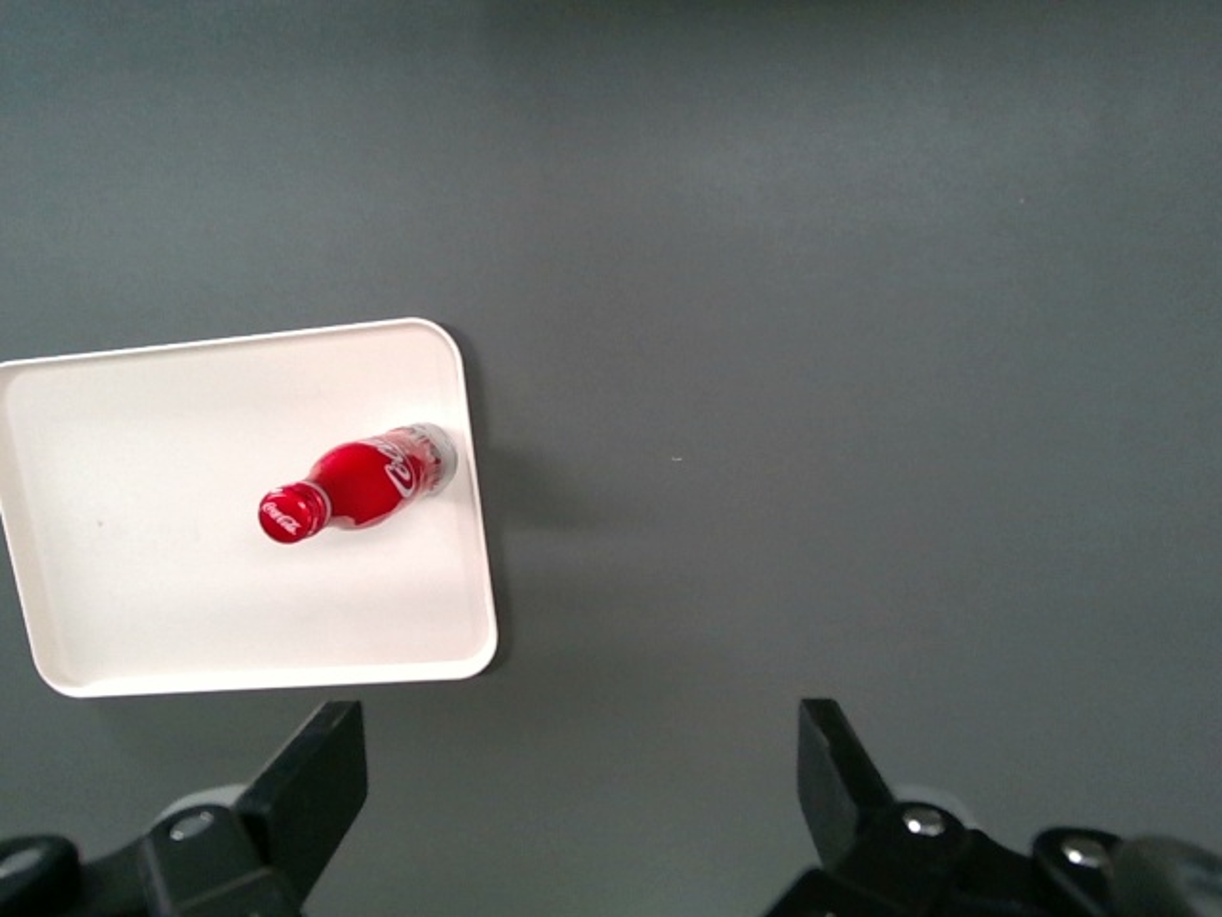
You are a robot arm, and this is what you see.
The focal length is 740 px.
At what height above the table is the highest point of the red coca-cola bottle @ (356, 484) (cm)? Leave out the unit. 17.1
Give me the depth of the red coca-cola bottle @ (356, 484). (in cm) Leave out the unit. 41.5
